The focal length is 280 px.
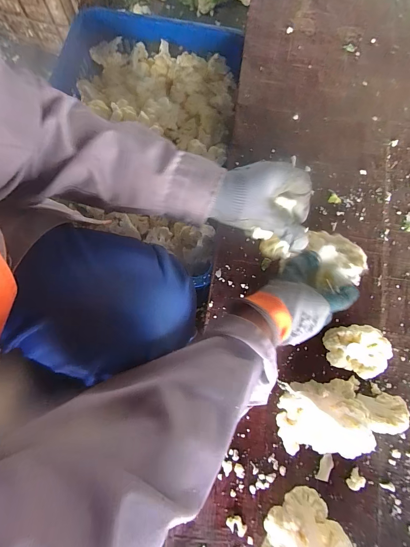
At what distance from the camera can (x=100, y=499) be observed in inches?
6.36

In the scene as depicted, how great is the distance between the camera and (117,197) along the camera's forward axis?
30.6 cm

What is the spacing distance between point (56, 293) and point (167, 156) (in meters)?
0.17

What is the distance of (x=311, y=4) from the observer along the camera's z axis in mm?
554

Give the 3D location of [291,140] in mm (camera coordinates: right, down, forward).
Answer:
(148, -228, 489)

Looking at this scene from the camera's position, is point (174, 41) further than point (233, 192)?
Yes

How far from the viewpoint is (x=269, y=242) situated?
0.37m

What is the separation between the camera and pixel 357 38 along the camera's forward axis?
0.54 metres

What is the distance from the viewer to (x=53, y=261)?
0.893ft

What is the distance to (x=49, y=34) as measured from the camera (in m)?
0.86

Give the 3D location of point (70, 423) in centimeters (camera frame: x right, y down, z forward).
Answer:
(-10.0, 11.1, 21.2)

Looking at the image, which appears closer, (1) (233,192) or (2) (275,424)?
(1) (233,192)

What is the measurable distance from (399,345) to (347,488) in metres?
0.21

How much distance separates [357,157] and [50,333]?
52.2cm

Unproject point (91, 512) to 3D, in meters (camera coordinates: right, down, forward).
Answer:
(-0.062, 0.130, 0.155)

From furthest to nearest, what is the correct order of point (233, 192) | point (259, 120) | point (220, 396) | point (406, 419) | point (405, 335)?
1. point (259, 120)
2. point (405, 335)
3. point (406, 419)
4. point (233, 192)
5. point (220, 396)

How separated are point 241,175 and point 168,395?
0.758 feet

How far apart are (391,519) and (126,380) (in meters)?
0.40

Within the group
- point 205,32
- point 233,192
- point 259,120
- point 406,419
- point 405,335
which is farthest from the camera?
point 205,32

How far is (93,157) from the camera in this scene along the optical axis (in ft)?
0.93

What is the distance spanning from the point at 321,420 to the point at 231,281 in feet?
0.70

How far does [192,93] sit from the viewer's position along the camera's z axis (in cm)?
59.6

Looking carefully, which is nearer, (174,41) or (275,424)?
(275,424)
